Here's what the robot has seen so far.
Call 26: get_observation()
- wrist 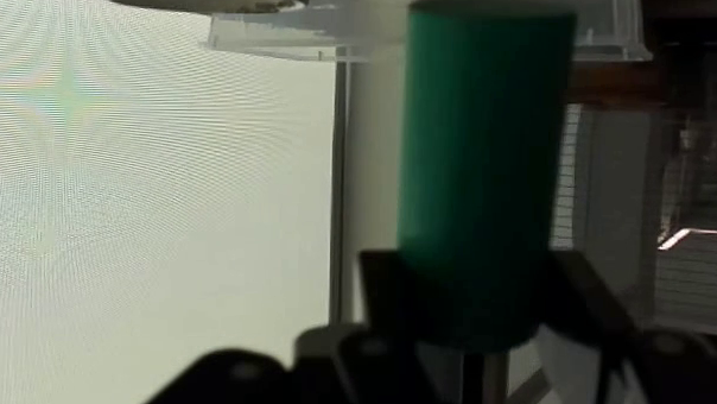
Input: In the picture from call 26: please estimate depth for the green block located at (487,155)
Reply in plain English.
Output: Estimated at 14.5 centimetres.
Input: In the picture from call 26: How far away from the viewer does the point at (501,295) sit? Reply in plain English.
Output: I'd estimate 15.2 centimetres.
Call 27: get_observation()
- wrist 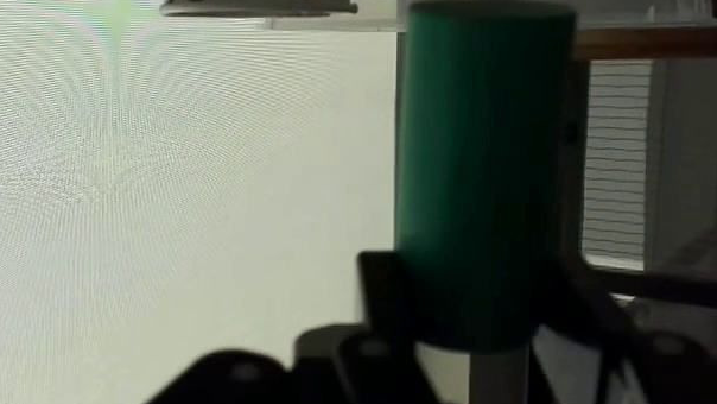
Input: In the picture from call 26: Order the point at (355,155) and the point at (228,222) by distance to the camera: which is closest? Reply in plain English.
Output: The point at (228,222) is closest.
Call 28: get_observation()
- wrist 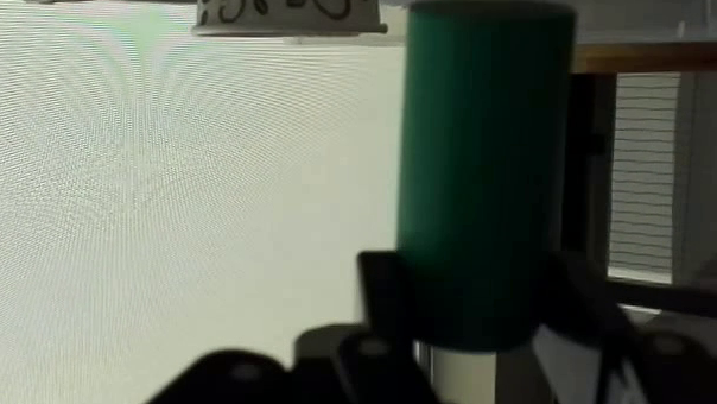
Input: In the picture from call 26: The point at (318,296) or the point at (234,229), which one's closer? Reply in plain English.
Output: Should be the point at (234,229).
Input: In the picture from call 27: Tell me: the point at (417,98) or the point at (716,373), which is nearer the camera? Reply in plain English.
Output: the point at (716,373)
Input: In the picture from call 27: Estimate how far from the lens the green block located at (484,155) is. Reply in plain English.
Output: Maybe 14.6 centimetres.
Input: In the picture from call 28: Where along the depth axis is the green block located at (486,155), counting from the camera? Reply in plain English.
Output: Looks like 14.4 centimetres.
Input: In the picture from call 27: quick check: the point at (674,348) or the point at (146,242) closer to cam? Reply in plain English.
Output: That would be the point at (674,348).
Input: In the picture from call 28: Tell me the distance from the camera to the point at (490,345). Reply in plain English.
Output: About 15.3 centimetres from the camera.
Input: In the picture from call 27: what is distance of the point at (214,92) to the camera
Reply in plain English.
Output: Close to 90.6 centimetres.
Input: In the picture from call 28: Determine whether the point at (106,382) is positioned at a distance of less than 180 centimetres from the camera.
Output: Yes.
